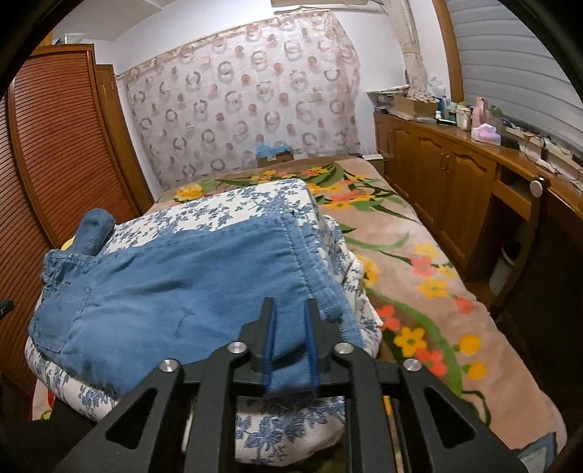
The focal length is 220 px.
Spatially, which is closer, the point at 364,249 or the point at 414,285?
the point at 414,285

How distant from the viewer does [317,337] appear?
0.279ft

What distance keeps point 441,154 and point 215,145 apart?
6.144ft

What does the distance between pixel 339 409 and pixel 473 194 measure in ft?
3.75

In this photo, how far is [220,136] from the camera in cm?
190.3

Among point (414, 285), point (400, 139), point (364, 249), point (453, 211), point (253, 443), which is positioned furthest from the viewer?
point (400, 139)

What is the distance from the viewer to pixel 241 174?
1.48 metres

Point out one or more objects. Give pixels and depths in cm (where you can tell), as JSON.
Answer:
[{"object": "jeans", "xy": [175, 291]}, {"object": "flowered blanket", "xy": [419, 291], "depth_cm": 43.5}, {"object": "wooden cabinet", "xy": [456, 175], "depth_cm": 92.3}]

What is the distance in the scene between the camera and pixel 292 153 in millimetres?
1864

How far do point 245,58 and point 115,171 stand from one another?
144.1 cm

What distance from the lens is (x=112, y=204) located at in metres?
1.09

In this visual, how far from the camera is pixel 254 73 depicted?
1569mm

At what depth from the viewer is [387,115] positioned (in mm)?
1524

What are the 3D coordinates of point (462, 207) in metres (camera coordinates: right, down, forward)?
(0.886, -0.217, 0.921)

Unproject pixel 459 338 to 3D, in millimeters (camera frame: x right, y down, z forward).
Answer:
(311, 163, 315)

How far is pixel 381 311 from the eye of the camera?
0.42 metres

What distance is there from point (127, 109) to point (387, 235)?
258.9cm

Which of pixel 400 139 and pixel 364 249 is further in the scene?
pixel 400 139
